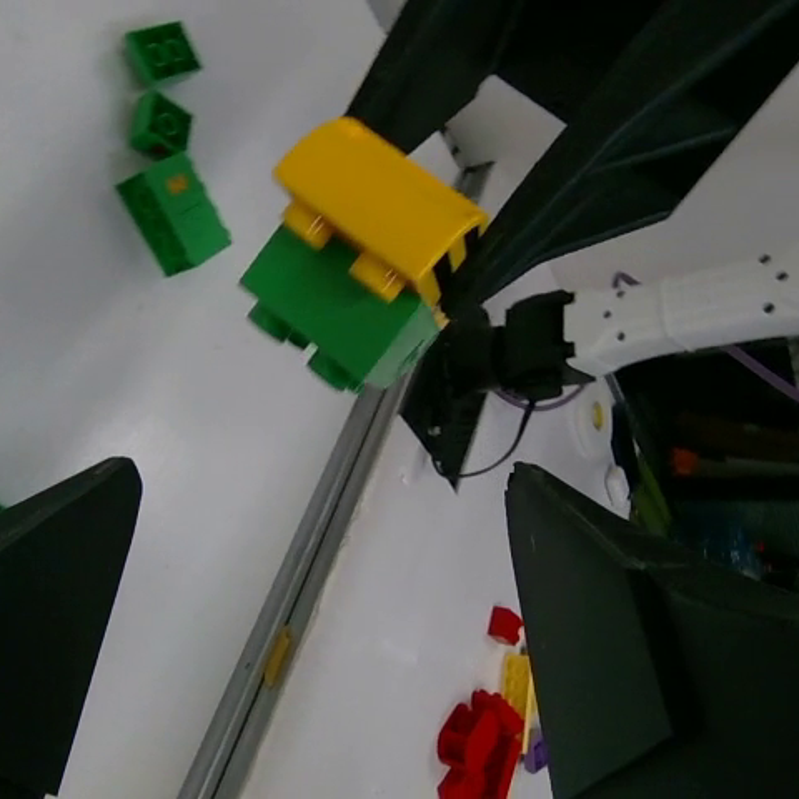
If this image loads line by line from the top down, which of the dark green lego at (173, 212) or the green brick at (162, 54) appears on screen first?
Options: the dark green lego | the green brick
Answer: the green brick
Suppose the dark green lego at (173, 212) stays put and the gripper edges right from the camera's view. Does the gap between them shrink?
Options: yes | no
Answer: no
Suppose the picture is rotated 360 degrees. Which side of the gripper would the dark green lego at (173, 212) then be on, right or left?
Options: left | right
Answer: left
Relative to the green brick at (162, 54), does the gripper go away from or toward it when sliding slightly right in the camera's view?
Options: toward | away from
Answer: away from
